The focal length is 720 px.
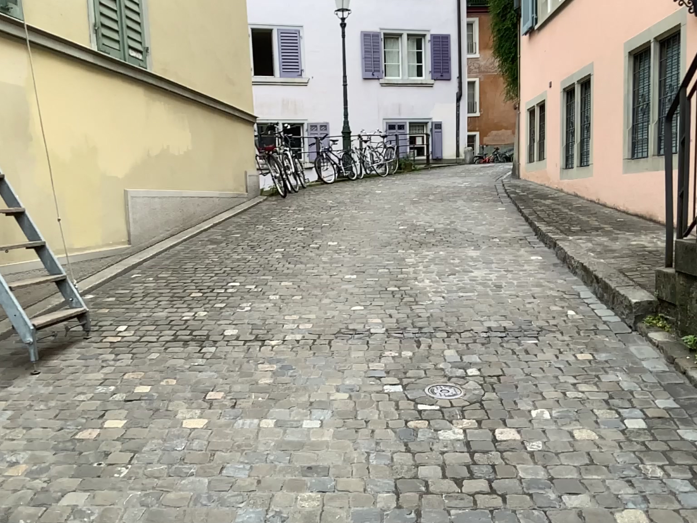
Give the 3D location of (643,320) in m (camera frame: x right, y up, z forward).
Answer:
(1.75, -0.35, 4.32)

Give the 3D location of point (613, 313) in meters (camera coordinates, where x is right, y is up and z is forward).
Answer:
(1.68, -0.33, 4.62)

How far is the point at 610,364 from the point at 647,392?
14.5 inches

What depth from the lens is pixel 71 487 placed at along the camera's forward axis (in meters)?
2.63

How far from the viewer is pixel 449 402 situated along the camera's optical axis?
11.0 feet

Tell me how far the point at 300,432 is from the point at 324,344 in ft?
3.78

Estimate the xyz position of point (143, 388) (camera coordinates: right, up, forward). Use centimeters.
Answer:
(-103, -64, 357)

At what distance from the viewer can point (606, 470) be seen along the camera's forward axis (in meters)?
2.74

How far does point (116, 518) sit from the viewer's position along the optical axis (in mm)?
2437

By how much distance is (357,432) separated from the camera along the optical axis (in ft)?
10.1

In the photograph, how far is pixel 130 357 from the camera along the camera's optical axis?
401 centimetres

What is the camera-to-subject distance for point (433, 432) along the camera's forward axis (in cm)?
306

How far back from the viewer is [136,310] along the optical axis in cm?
492

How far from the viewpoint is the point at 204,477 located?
8.89 feet

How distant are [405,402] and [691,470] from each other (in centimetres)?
121
